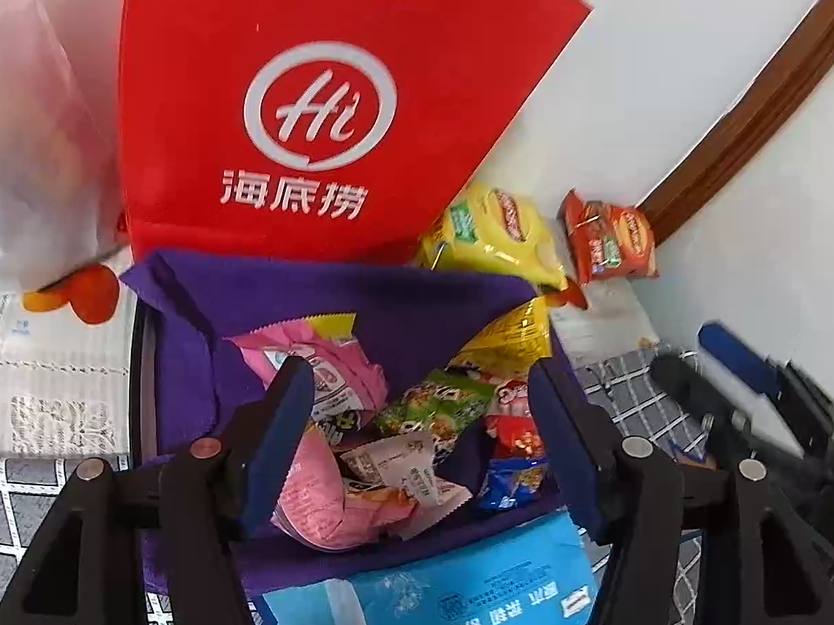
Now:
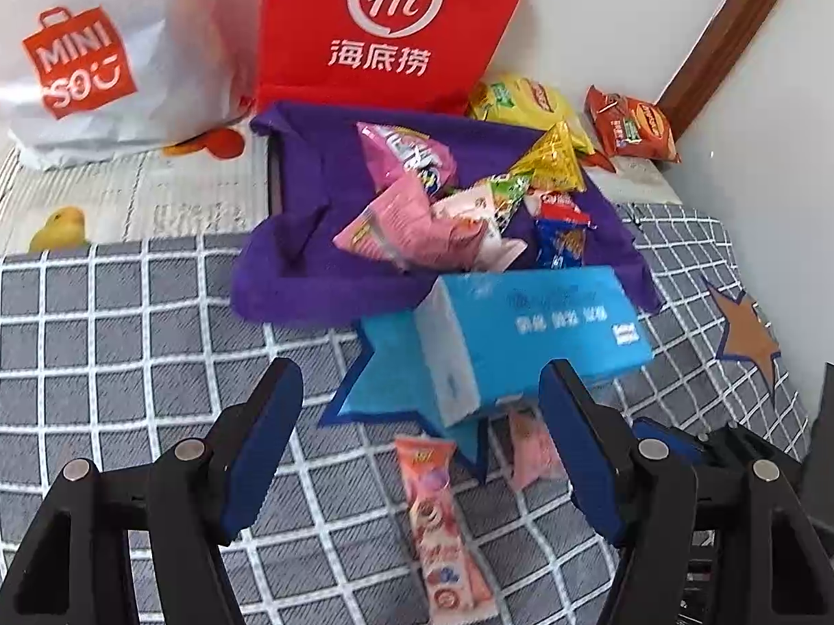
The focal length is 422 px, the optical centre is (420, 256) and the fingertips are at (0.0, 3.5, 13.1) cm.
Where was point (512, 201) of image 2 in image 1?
[459, 426]
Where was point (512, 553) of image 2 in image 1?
out of view
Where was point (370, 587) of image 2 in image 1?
out of view
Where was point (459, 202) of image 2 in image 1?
[386, 447]
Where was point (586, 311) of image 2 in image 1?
[533, 594]
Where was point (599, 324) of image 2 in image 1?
[547, 604]
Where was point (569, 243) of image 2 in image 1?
[525, 477]
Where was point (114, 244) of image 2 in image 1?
out of view
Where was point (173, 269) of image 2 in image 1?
[35, 509]
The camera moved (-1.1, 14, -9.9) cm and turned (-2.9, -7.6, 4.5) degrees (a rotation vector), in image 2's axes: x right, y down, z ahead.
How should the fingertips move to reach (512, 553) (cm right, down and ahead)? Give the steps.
Same point in image 1: out of view, so can't triangulate
Depth ≈ 20.8 cm
Right of the camera ≈ 5.7 cm
Down from the camera ≈ 18.3 cm
From the fingertips = (right, down, depth) - fingertips = (5.7, 18.3, 20.8) - (0.0, 3.5, 13.1) = (5.7, 14.8, 7.7) cm
Between the fingers? no
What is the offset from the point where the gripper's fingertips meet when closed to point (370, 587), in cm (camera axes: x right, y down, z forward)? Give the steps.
Same point in image 1: out of view, so can't triangulate
Depth ≈ 17.6 cm
Right of the camera ≈ -2.7 cm
Down from the camera ≈ 18.1 cm
From the fingertips = (right, down, depth) - fingertips = (-2.7, 18.1, 17.6) - (0.0, 3.5, 13.1) = (-2.7, 14.6, 4.5) cm
Between the fingers? no
